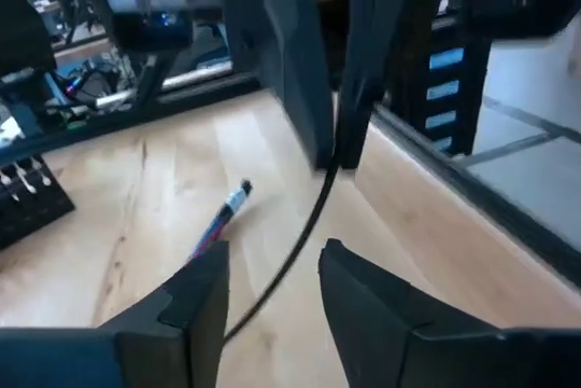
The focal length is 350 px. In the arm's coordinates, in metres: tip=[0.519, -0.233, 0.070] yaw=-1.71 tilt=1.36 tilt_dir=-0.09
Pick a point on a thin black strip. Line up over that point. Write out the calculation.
Thin black strip: pixel (556, 252)
Spot straight below the gripper: (305, 382)
Gap right in the picture ≈ 0.130 m
Gap up in the picture ≈ 0.046 m
Picture right, in the arm's axes = (cos(yaw), sin(yaw)) = (cos(-1.71), sin(-1.71)) = (-0.139, -0.990)
Picture up, in the arm's axes = (-sin(yaw), cos(yaw)) = (0.990, -0.139)
Move = gap right * picture right + gap up * picture up = 0.130 * (-0.139, -0.990) + 0.046 * (0.990, -0.139) = (0.027, -0.135) m
Target = tip + move = (0.519, -0.233) + (0.027, -0.135) = (0.546, -0.368) m
Distance to move = sqrt(0.027^2 + (-0.135)^2) = 0.138 m
Lined up already (within 0.02 m)? 0.138 >= 0.02, so no
